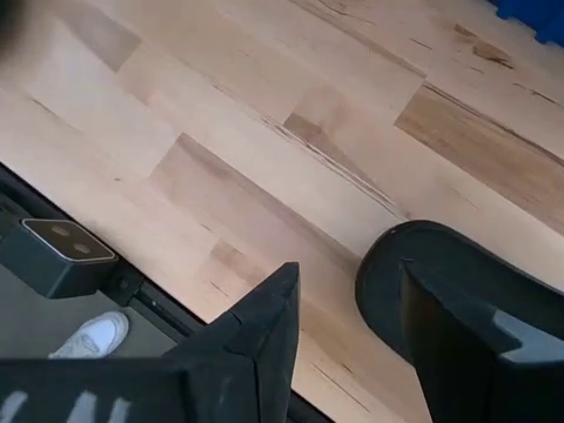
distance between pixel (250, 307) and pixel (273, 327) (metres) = 0.009
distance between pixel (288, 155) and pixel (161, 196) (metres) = 0.094
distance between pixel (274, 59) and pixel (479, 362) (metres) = 0.259
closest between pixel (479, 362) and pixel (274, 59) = pixel (479, 362)
